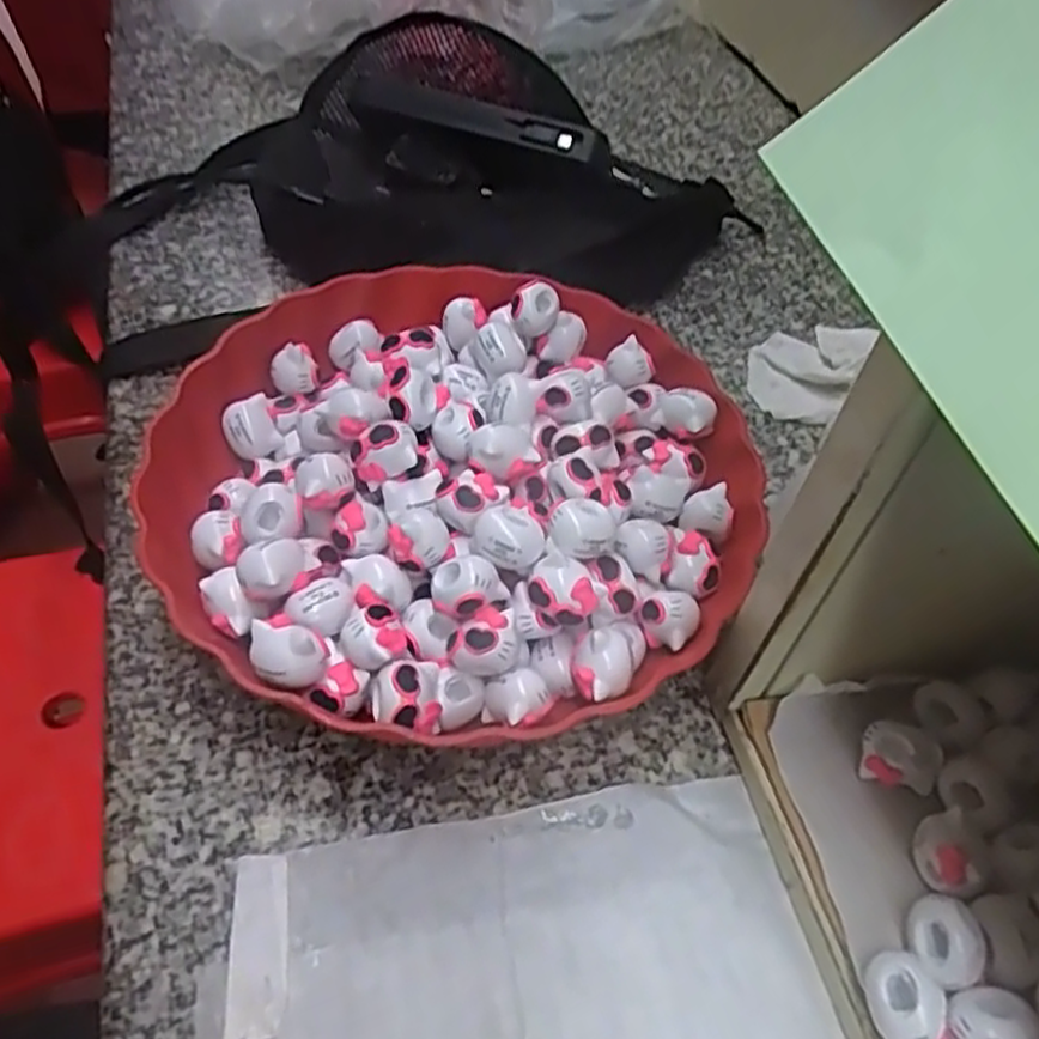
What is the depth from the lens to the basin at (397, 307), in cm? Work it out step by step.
Opposite edges: (133, 507), (767, 507)
Actual span across the line of sight: about 27.2 cm
Span in the image = 767 - 133 = 634 px
Focal length: about 870 px
Distance from the camera = focal length * actual span / span in the image = 870 * 27.2 / 634 = 37.3 cm
